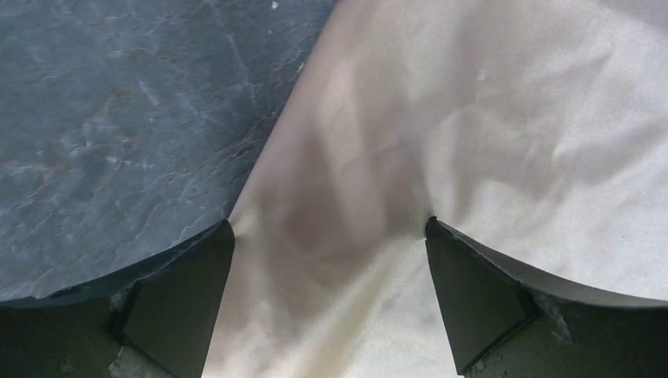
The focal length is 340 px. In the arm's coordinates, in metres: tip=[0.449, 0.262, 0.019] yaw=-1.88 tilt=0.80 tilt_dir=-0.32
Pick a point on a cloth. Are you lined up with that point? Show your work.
Cloth: pixel (474, 114)
Spot straight below the gripper: (328, 226)
Offset right in the image ≈ 0.065 m
Offset up in the image ≈ 0.050 m
Image right, in the arm's axes = (cos(yaw), sin(yaw)) = (cos(-1.88), sin(-1.88)) = (-0.304, -0.953)
Image up, in the arm's axes = (-sin(yaw), cos(yaw)) = (0.953, -0.304)
Move = offset right × image right + offset up × image up = 0.065 × (-0.304, -0.953) + 0.050 × (0.953, -0.304) = (0.028, -0.077) m
Target = tip + move = (0.449, 0.262) + (0.028, -0.077) = (0.477, 0.185) m
Length of the move = √(0.028² + (-0.077)²) = 0.082 m
Lined up (within 0.02 m)? 0.082 ≥ 0.02, so no
